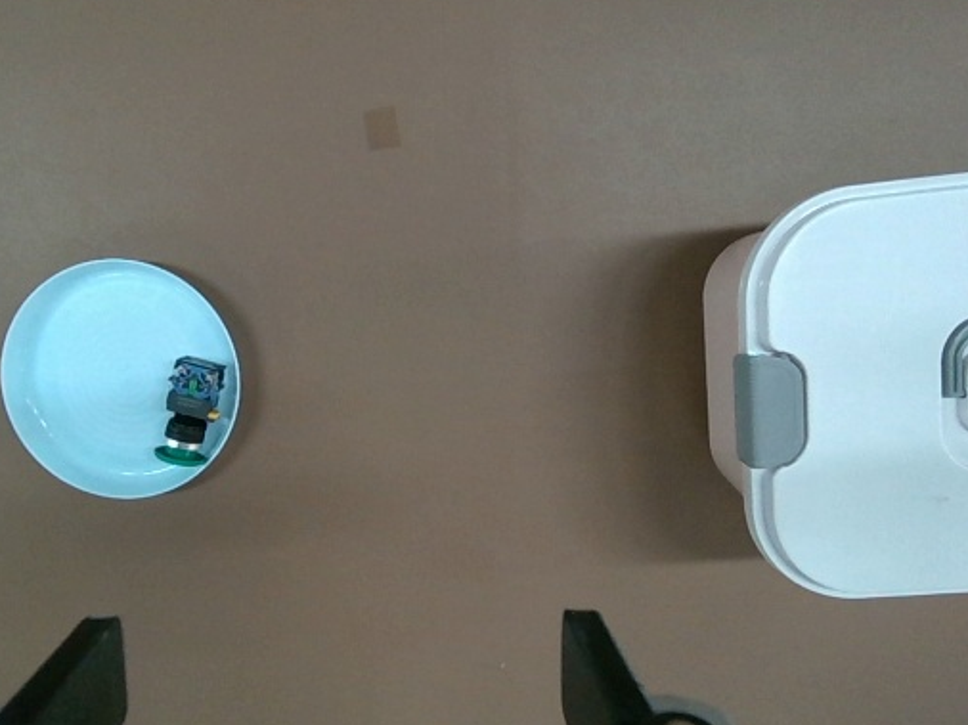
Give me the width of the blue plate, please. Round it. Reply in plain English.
Close to 19 cm.

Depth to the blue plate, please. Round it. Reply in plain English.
I'd estimate 57 cm.

